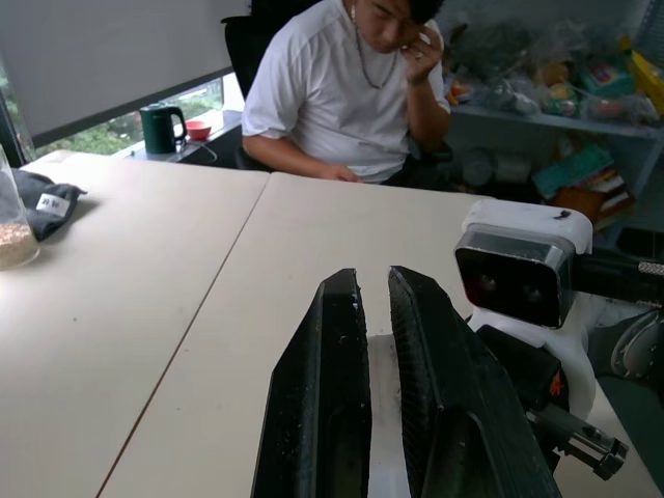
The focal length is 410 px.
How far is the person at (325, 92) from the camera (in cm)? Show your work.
True size ≈ 49.0 cm
Edges: (249, 92), (442, 92)
Size in pixels = 442 − 249 = 193 px
Distance = focal length × true size ÷ size in pixels = 410 × 49.0 ÷ 193 = 104.1 cm
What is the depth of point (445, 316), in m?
0.075
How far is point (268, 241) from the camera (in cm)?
52.3
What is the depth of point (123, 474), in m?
0.268
